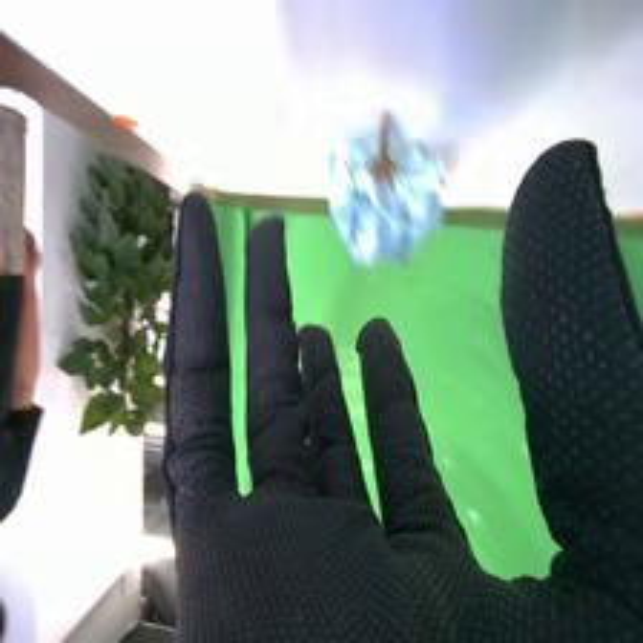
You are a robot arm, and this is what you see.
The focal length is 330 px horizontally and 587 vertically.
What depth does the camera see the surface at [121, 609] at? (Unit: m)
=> About 2.860 metres from the camera.
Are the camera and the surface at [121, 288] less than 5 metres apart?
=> yes
